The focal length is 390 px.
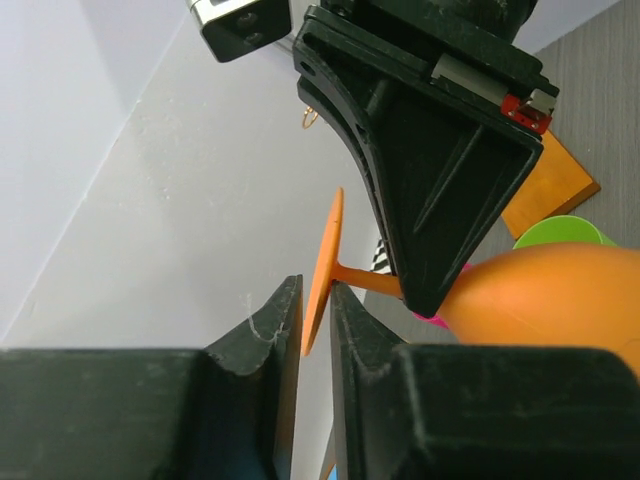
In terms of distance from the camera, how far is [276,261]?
31.99 inches

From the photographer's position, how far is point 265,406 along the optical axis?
59mm

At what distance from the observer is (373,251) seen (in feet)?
2.99

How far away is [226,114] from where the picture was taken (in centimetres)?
81.8

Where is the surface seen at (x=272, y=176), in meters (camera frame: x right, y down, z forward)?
(-0.102, -0.140, 0.842)

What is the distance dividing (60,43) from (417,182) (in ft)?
2.66

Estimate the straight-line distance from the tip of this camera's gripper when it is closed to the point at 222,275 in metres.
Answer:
0.64

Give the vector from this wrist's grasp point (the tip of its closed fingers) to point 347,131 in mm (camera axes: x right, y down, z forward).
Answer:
(14, -66, 26)

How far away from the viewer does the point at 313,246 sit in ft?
2.82

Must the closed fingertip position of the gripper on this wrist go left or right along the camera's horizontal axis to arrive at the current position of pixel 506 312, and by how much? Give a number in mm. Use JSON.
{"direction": "right", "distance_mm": 74}

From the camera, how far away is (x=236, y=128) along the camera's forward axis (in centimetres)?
82.3

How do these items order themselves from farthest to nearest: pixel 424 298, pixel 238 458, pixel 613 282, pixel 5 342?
pixel 5 342 → pixel 424 298 → pixel 613 282 → pixel 238 458

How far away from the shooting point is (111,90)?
72.1 centimetres

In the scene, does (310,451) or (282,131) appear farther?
(282,131)

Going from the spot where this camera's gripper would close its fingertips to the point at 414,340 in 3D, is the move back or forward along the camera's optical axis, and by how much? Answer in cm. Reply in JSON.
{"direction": "forward", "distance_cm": 52.2}

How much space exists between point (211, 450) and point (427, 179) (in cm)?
13.3

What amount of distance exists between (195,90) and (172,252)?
0.34 meters

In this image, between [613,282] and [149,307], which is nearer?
[613,282]

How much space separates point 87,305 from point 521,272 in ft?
2.24

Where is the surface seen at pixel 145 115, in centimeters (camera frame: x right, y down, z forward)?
(-33.3, -24.1, 74.1)

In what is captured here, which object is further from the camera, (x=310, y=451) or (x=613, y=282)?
(x=310, y=451)

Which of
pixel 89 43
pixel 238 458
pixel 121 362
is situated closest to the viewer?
pixel 121 362

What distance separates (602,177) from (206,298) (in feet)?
2.13

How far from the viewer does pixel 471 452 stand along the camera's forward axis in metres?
0.03

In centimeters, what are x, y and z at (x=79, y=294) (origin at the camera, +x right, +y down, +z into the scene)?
(-39.8, 8.7, 64.1)

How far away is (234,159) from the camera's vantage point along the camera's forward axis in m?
0.81

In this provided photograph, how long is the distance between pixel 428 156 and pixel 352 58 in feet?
0.15
